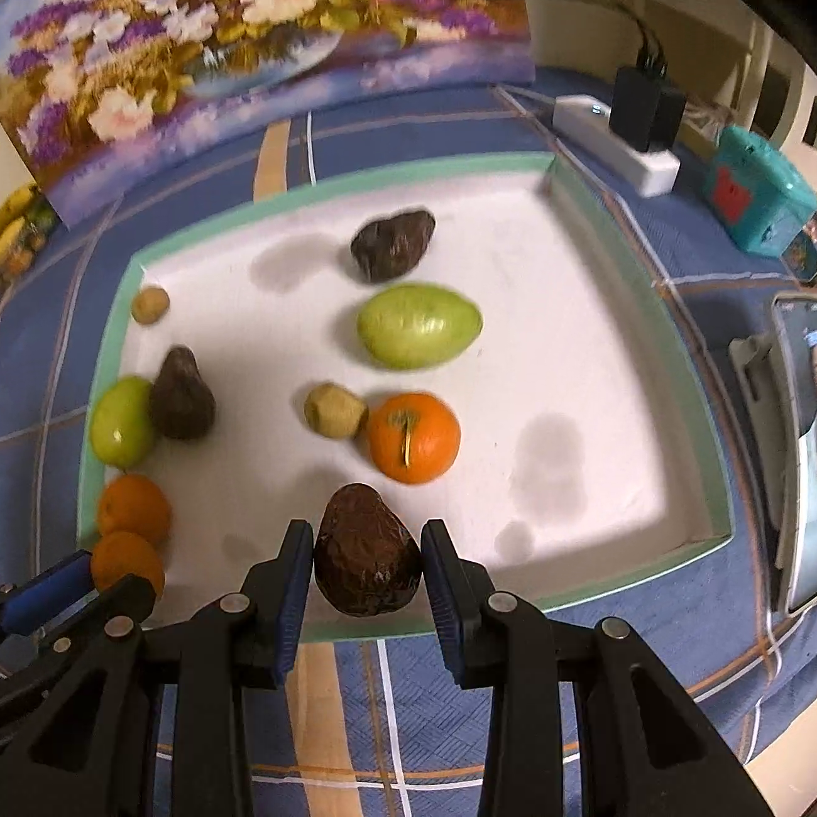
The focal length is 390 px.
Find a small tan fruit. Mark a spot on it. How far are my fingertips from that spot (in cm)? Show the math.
Where the fingertips would meet: pixel (366, 537), depth ≈ 12.9 cm
Small tan fruit: pixel (335, 410), depth ≈ 15.1 cm
Forward = object depth - fingertip depth = 15.1 - 12.9 = 2.2 cm
Right of the fingertips ≈ -1.2 cm
Down from the fingertips ≈ -4.4 cm
Total distance = √(forward² + right² + down²) = √(2.2² + (-1.2)² + (-4.4)²) = 5.1 cm
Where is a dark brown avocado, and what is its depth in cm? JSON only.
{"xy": [367, 554], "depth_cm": 10.8}
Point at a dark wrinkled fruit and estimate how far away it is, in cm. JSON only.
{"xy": [393, 242], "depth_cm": 16.4}
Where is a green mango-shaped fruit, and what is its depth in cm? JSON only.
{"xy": [420, 325], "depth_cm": 14.4}
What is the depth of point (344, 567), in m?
0.107
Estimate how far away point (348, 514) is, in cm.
12.2
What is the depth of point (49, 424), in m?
0.224
